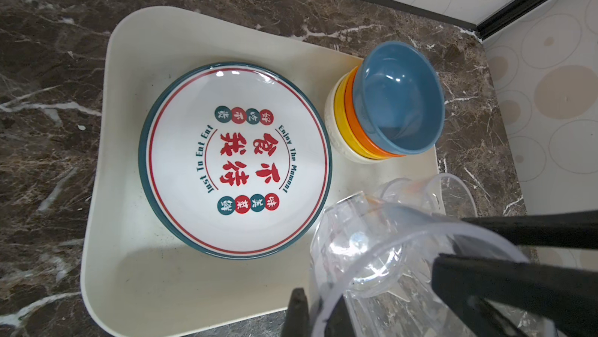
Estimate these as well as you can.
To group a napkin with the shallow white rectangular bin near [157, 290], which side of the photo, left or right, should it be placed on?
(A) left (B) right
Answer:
A
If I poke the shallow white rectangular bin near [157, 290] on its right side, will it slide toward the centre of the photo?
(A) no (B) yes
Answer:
A
